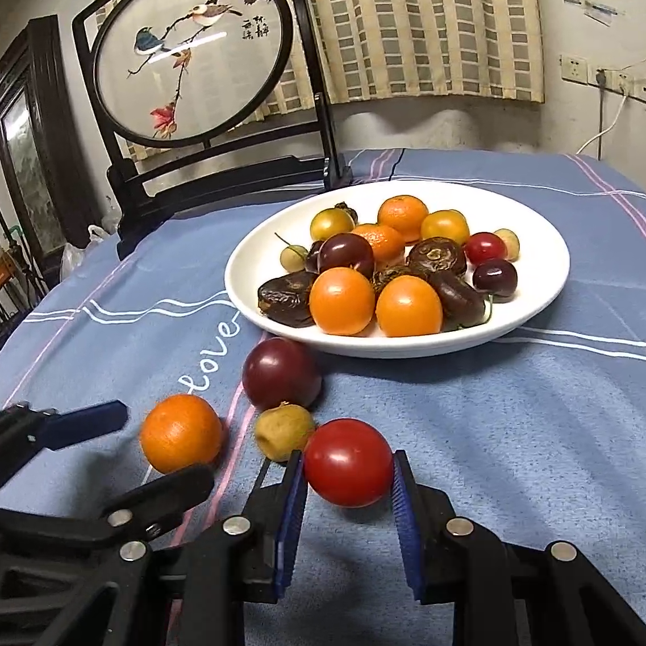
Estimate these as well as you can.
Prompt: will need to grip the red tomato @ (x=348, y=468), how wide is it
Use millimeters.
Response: I'd put it at 29 mm.

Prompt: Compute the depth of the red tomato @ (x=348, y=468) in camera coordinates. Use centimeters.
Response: Around 10.6 cm.

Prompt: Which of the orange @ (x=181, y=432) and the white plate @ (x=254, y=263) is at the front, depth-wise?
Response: the orange

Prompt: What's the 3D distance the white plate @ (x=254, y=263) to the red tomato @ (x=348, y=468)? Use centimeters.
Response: 21.5 cm or so.

